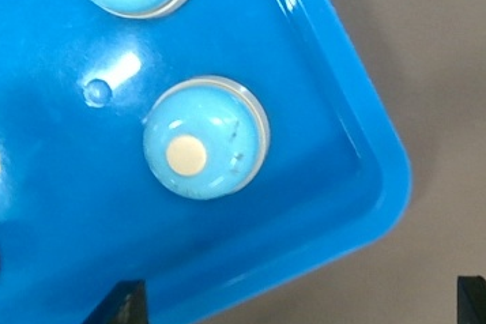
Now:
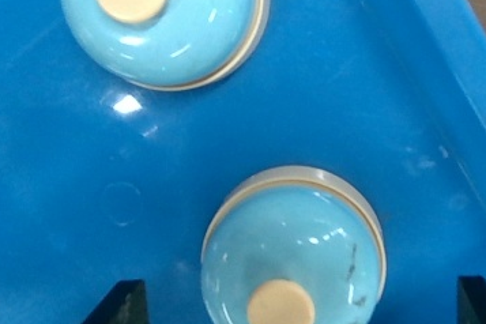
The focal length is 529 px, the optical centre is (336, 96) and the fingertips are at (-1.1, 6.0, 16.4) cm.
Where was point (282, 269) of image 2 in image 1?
[189, 131]
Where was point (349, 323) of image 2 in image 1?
[231, 169]
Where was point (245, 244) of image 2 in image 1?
[170, 116]
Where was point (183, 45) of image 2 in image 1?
out of view
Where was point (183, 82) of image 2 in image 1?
[138, 12]
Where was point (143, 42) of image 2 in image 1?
out of view
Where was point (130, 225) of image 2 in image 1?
[100, 107]
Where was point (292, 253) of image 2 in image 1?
[196, 123]
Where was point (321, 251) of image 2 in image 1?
[215, 123]
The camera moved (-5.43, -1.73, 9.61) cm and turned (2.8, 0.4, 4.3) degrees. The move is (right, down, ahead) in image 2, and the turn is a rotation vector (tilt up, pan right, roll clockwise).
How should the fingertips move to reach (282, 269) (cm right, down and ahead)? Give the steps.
In image 1: (189, 131)
Lens distortion: small
With the camera's turn undone = (189, 131) rotated by (-2.8, -0.4, -4.3) degrees = (188, 168)
Disparity in y = 168 - 269 = -101 px
Pixels from centre = 168 - 96 = 72 px
Depth = (focal length * move down - pixels from centre * move ahead) / disparity = (529 * (-1.73) - 72 * 9.61) / (-101) = (-915.17 - 691.92) / (-101) = -1607.09 / (-101) = 15.9 cm
Right of the camera = (x - centre x) * depth / focal length = (282 - 336) * 15.9 / 529 = -1.6 cm
Down from the camera = (y - centre y) * depth / focal length = (269 - 96) * 15.9 / 529 = 5.2 cm
Offset = (right, down, depth) - fingertips = (-1.6, 5.2, 15.9) - (-1.1, 6.0, 16.4) = (-0.5, -0.8, -0.5) cm
Between the fingers? yes
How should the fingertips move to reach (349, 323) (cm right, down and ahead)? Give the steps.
In image 1: (231, 169)
Lens distortion: small
With the camera's turn undone = (231, 169) rotated by (-2.8, -0.4, -4.3) degrees = (233, 204)
Disparity in y = 204 - 323 = -119 px
Pixels from centre = 204 - 96 = 108 px
Depth = (focal length * move down - pixels from centre * move ahead) / disparity = (529 * (-1.73) - 108 * 9.61) / (-119) = (-915.17 - 1037.88) / (-119) = -1953.05 / (-119) = 16.4 cm
Right of the camera = (x - centre x) * depth / focal length = (349 - 336) * 16.4 / 529 = 0.4 cm
Down from the camera = (y - centre y) * depth / focal length = (323 - 96) * 16.4 / 529 = 7.0 cm
Offset = (right, down, depth) - fingertips = (0.4, 7.0, 16.4) - (-1.1, 6.0, 16.4) = (1.5, 1.0, 0.0) cm
Between the fingers? maybe
